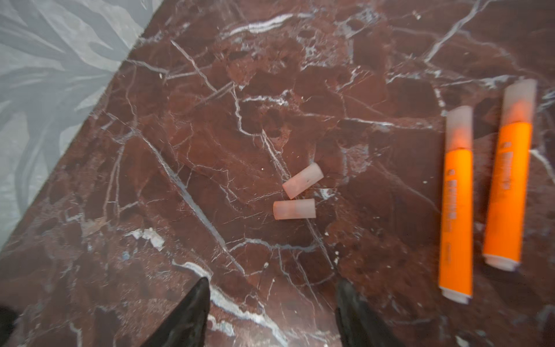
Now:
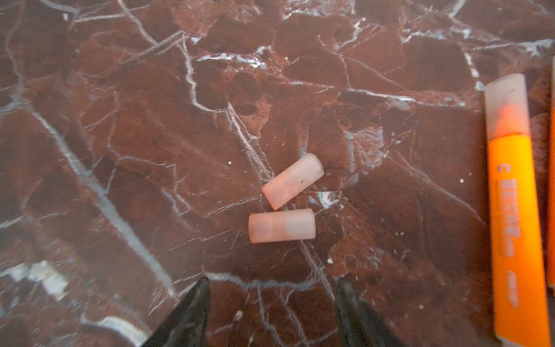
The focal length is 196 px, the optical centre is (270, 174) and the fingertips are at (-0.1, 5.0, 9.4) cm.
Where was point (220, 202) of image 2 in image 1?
[256, 194]
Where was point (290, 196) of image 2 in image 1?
[300, 190]
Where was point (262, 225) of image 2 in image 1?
[282, 208]
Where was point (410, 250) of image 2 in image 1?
[383, 229]
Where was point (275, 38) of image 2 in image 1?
[295, 84]
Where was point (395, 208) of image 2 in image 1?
[374, 200]
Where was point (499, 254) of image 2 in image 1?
[444, 231]
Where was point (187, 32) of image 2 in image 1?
[236, 82]
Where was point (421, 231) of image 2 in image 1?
[391, 216]
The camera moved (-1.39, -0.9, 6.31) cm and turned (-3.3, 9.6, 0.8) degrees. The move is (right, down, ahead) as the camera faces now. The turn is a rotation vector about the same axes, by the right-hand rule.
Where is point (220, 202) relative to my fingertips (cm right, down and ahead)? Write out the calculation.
In image 1: (256, 194)
Lens distortion: small
With the camera's turn undone = (256, 194) rotated by (3.3, -9.6, -0.8) degrees = (223, 183)
Disparity in y = 183 - 202 = -19 px
Pixels from centre = 183 - 174 = 9 px
Depth = (focal length · move down - pixels from centre · move ahead) / disparity = (196 · (-0.9) - 9 · 6.31) / (-19) = (-176.4 - 56.79) / (-19) = -233.19 / (-19) = 12.3 cm
Right of the camera ≈ -3.1 cm
Down from the camera ≈ 1.6 cm
From the fingertips = (right, down, depth) - fingertips = (-3.1, 1.6, 12.3) - (-0.1, 5.0, 9.4) = (-3.0, -3.4, 2.9) cm
Between the fingers? no
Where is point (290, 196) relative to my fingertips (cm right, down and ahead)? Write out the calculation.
In image 1: (300, 190)
Lens distortion: small
With the camera's turn undone = (300, 190) rotated by (3.3, -9.6, -0.8) degrees = (267, 178)
Disparity in x = 267 - 290 = -23 px
Pixels from centre = 267 - 270 = -3 px
Depth = (focal length · move right - pixels from centre · move ahead) / disparity = (196 · (-1.39) - (-3) · 6.31) / (-23) = (-272.44 - (-18.93)) / (-23) = -253.51 / (-23) = 11.0 cm
Right of the camera = (x - centre x) · depth / focal length = (290 - 270) · 11.0 / 196 = 1.1 cm
Down from the camera = (y - centre y) · depth / focal length = (196 - 174) · 11.0 / 196 = 1.2 cm
From the fingertips = (right, down, depth) - fingertips = (1.1, 1.2, 11.0) - (-0.1, 5.0, 9.4) = (1.2, -3.8, 1.6) cm
Between the fingers? no
